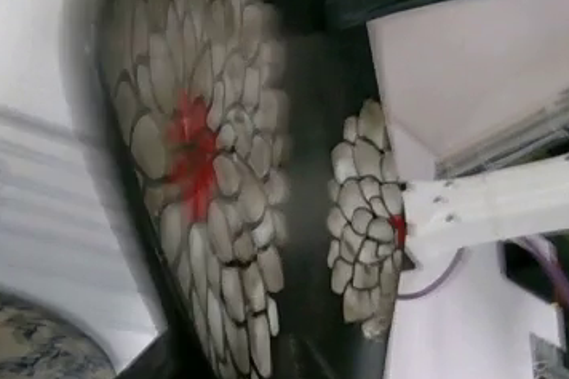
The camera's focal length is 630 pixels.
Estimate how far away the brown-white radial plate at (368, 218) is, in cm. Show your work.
True size ≈ 9.7 cm
Opposite edges: (366, 103), (366, 336)
Size in the image = 336 - 103 = 233 px
Depth = focal length * true size / size in the image = 630 * 9.7 / 233 = 26.2 cm
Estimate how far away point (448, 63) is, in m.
0.790
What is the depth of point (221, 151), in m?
0.176
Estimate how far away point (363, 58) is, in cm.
25.7
